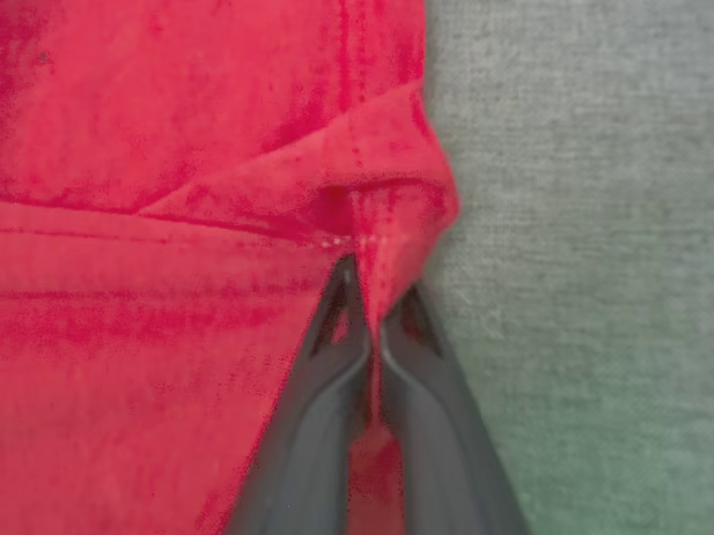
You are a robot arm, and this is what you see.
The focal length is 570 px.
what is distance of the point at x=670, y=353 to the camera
About 3.8 in.
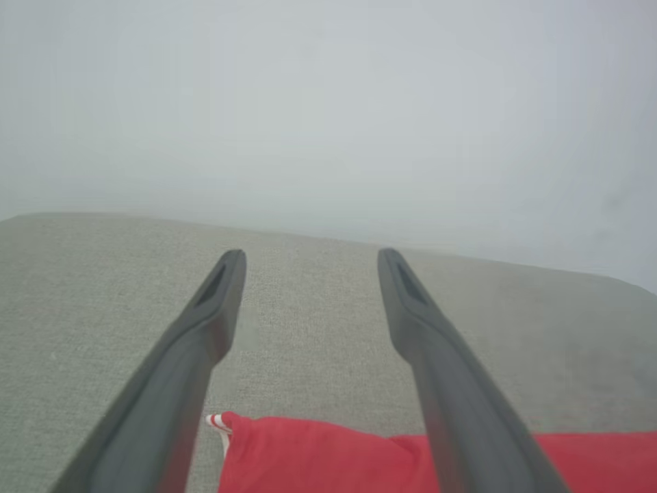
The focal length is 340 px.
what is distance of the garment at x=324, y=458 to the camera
About 8.6 in.
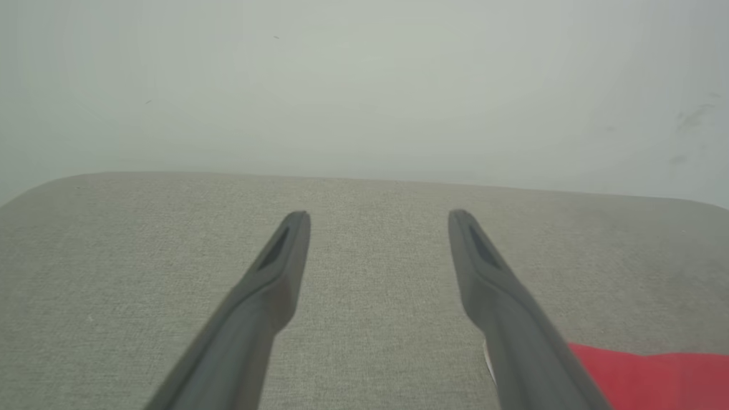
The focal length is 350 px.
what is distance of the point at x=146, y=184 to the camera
About 17.7 in.
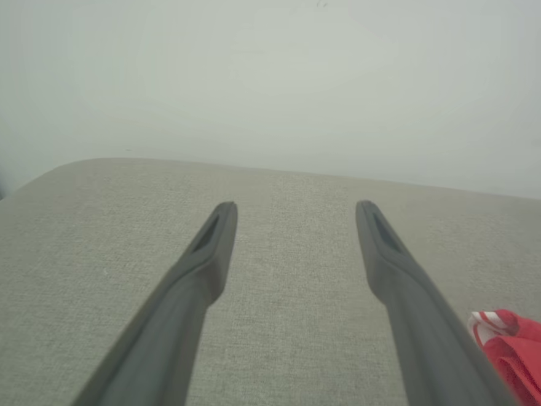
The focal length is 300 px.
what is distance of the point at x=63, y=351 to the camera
About 8.7 in.
